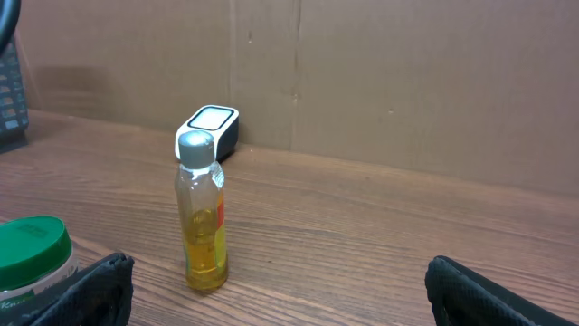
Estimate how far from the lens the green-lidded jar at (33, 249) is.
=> 233 millimetres
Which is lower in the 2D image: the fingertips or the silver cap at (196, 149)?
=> the fingertips
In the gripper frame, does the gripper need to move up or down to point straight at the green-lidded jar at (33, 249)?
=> down
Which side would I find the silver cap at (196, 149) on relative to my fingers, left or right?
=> left
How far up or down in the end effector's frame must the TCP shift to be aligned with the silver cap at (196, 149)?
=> 25 millimetres down
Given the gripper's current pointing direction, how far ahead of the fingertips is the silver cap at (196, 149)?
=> 163 millimetres
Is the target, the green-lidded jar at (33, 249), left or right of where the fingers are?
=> left
